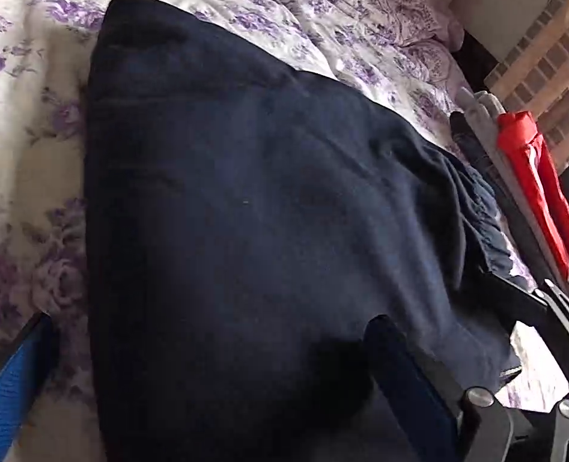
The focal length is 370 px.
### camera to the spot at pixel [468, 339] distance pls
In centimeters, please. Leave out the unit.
15.6

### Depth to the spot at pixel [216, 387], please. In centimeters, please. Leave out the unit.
8.6

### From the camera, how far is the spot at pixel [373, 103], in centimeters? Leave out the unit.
21.1

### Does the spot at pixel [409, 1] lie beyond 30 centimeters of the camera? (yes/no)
yes

